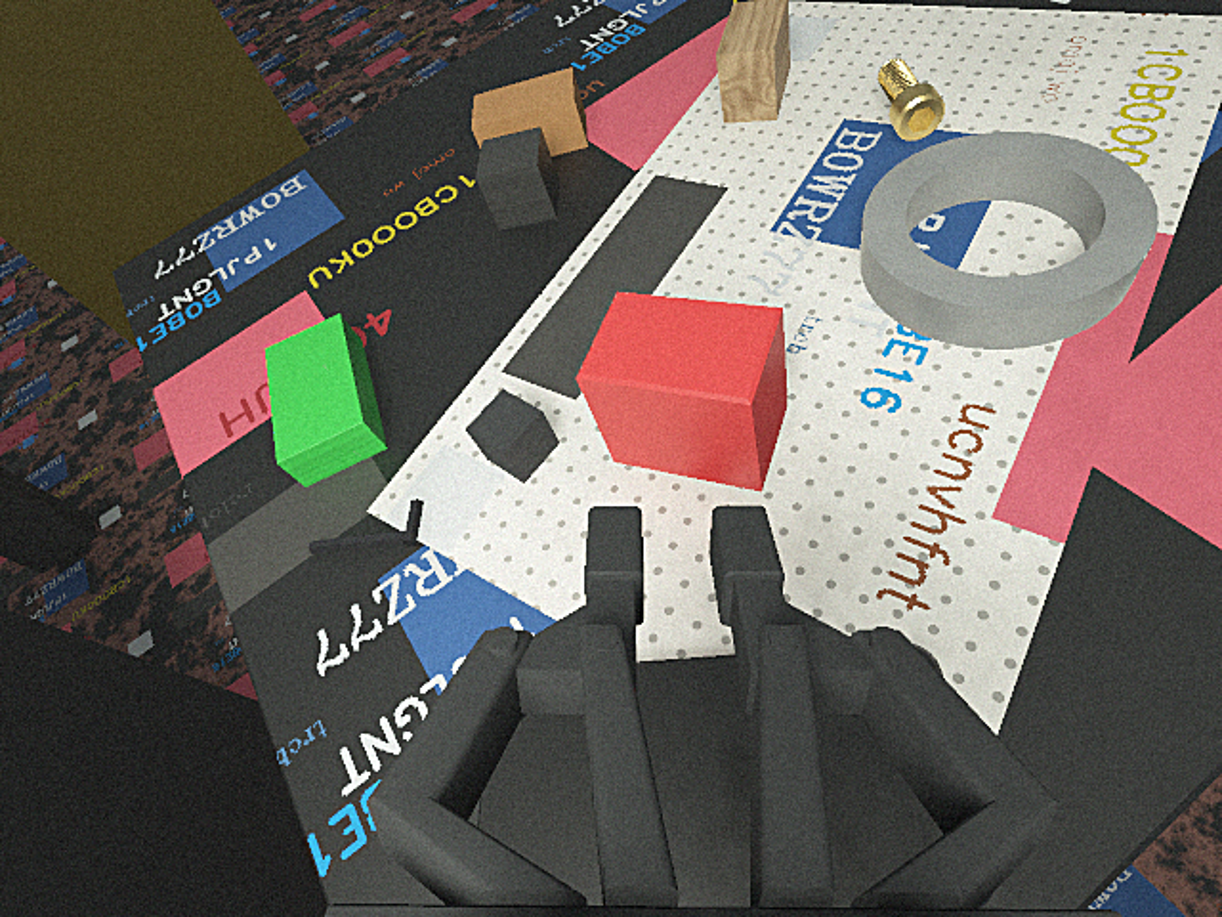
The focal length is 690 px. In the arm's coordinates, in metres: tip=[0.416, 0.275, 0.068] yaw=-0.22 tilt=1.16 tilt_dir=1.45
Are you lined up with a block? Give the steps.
Block: at (690, 386)
Going straight down, the gripper lands at: (733, 685)
Offset right in the picture ~ -0.001 m
Offset up in the picture ~ 0.088 m
Picture right, in the arm's axes = (cos(yaw), sin(yaw)) = (cos(-0.22), sin(-0.22)) = (0.976, -0.218)
Picture up, in the arm's axes = (-sin(yaw), cos(yaw)) = (0.218, 0.976)
Move = offset right * picture right + offset up * picture up = -0.001 * (0.976, -0.218) + 0.088 * (0.218, 0.976) = (0.018, 0.086) m
Goal = tip + move = (0.416, 0.275) + (0.018, 0.086) = (0.434, 0.361) m
Distance to move = sqrt(0.018**2 + 0.086**2) = 0.088 m
Lined up (within 0.02 m)? 0.088 >= 0.02, so no
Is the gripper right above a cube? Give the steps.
Cube: at (512, 434)
Going straight down, the gripper lands at: (733, 685)
Offset right in the picture ~ -0.082 m
Offset up in the picture ~ 0.106 m
Picture right, in the arm's axes = (cos(yaw), sin(yaw)) = (cos(-0.22), sin(-0.22)) = (0.976, -0.218)
Picture up, in the arm's axes = (-sin(yaw), cos(yaw)) = (0.218, 0.976)
Move = offset right * picture right + offset up * picture up = -0.082 * (0.976, -0.218) + 0.106 * (0.218, 0.976) = (-0.057, 0.121) m
Goal = tip + move = (0.416, 0.275) + (-0.057, 0.121) = (0.359, 0.396) m
Distance to move = sqrt((-0.057)**2 + 0.121**2) = 0.134 m
Lined up (within 0.02 m)? 0.134 >= 0.02, so no
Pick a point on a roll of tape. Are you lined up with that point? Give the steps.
Roll of tape: at (1012, 176)
Going straight down, the gripper lands at: (733, 685)
Offset right in the picture ~ 0.150 m
Offset up in the picture ~ 0.221 m
Picture right, in the arm's axes = (cos(yaw), sin(yaw)) = (cos(-0.22), sin(-0.22)) = (0.976, -0.218)
Picture up, in the arm's axes = (-sin(yaw), cos(yaw)) = (0.218, 0.976)
Move = offset right * picture right + offset up * picture up = 0.150 * (0.976, -0.218) + 0.221 * (0.218, 0.976) = (0.195, 0.183) m
Goal = tip + move = (0.416, 0.275) + (0.195, 0.183) = (0.611, 0.458) m
Distance to move = sqrt(0.195**2 + 0.183**2) = 0.267 m
Lined up (within 0.02 m)? 0.267 >= 0.02, so no
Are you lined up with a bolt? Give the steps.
Bolt: at (909, 102)
Going straight down, the gripper lands at: (733, 685)
Offset right in the picture ~ 0.117 m
Offset up in the picture ~ 0.280 m
Picture right, in the arm's axes = (cos(yaw), sin(yaw)) = (cos(-0.22), sin(-0.22)) = (0.976, -0.218)
Picture up, in the arm's axes = (-sin(yaw), cos(yaw)) = (0.218, 0.976)
Move = offset right * picture right + offset up * picture up = 0.117 * (0.976, -0.218) + 0.280 * (0.218, 0.976) = (0.175, 0.248) m
Goal = tip + move = (0.416, 0.275) + (0.175, 0.248) = (0.591, 0.523) m
Distance to move = sqrt(0.175**2 + 0.248**2) = 0.304 m
Lined up (within 0.02 m)? 0.304 >= 0.02, so no
